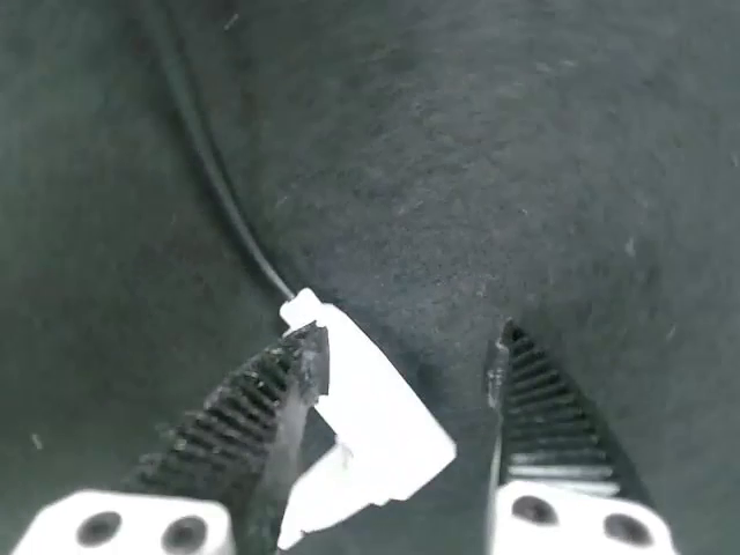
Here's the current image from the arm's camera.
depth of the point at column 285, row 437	10.4 cm.
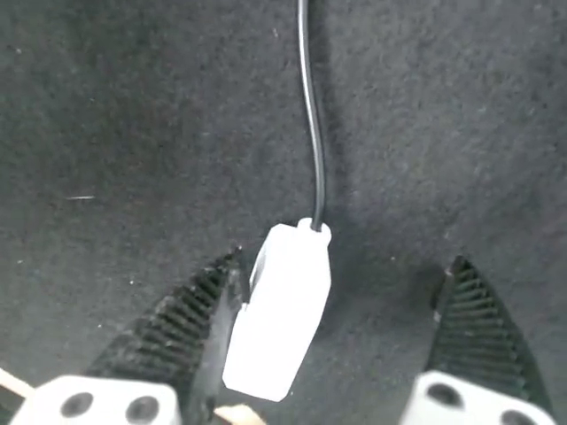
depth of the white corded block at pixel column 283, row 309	11.2 cm.
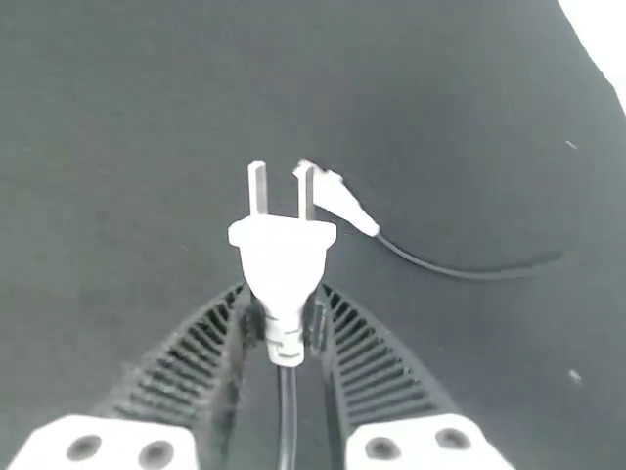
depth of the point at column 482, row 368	25.8 cm.
